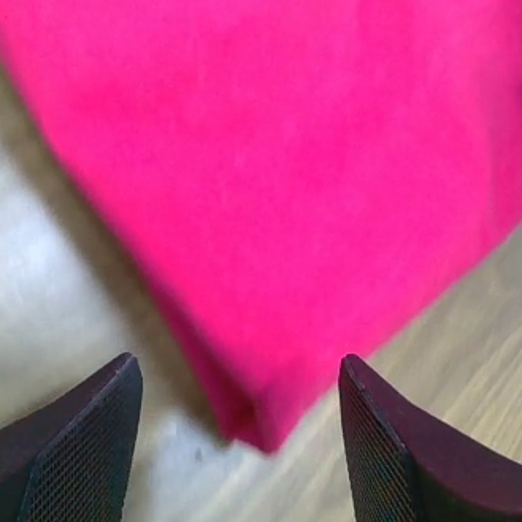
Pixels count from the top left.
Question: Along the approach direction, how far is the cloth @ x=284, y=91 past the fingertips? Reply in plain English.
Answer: The approach-axis offset between the TCP and the cloth @ x=284, y=91 is 4 in.

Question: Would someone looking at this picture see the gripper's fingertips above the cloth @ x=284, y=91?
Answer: No.

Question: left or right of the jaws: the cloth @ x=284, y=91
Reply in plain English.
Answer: To grasp the cloth @ x=284, y=91, the jaws have to slide right.

